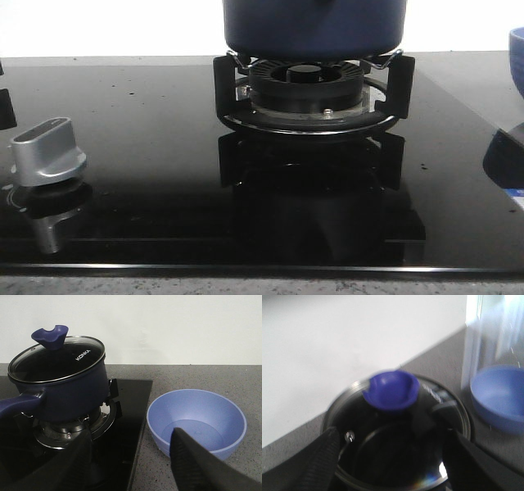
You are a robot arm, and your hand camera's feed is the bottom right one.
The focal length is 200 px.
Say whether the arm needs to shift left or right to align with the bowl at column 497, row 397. right
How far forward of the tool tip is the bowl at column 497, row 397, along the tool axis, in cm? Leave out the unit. 29
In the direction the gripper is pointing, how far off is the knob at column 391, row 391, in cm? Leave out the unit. 10
